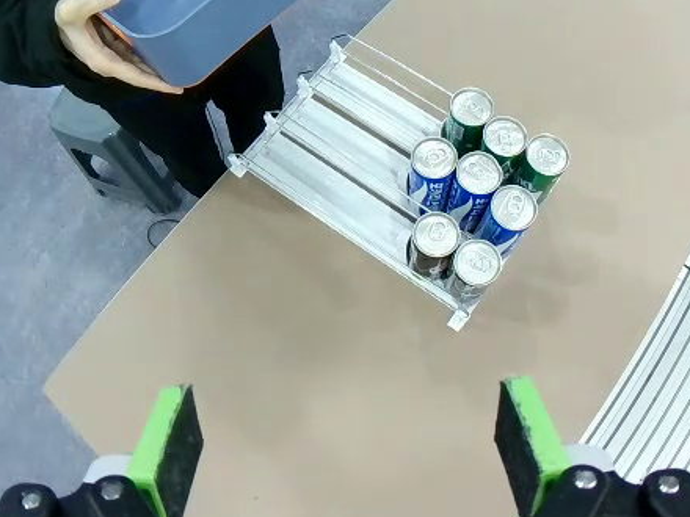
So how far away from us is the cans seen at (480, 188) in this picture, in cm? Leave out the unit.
59.4

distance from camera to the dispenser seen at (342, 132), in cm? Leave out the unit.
77.2

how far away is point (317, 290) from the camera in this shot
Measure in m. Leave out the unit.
0.721

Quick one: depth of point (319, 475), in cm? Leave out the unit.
66.1

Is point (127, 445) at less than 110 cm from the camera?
Yes.

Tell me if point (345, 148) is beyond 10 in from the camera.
Yes.

